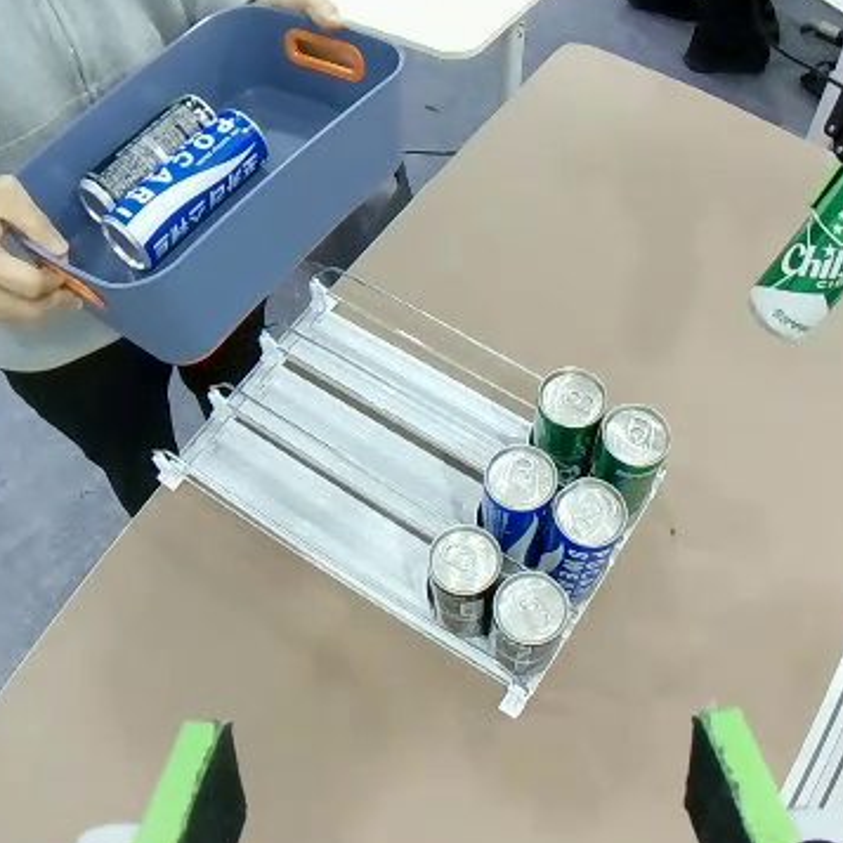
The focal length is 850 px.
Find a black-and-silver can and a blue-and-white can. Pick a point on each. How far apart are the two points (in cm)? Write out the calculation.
Black-and-silver can: at (466, 567), depth ≈ 58.1 cm
Blue-and-white can: at (523, 473), depth ≈ 59.4 cm
Gap across the image ≈ 7.6 cm
Depth gap = 59.4 - 58.1 = 1.3 cm
Distance = sqrt(gap across the image^2 + depth gap^2) = sqrt(7.6^2 + 1.3^2) = 7.7 cm
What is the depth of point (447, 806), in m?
0.626
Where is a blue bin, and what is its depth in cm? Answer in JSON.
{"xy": [317, 93], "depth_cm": 65.3}
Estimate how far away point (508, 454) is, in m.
0.602
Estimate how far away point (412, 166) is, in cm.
217.3
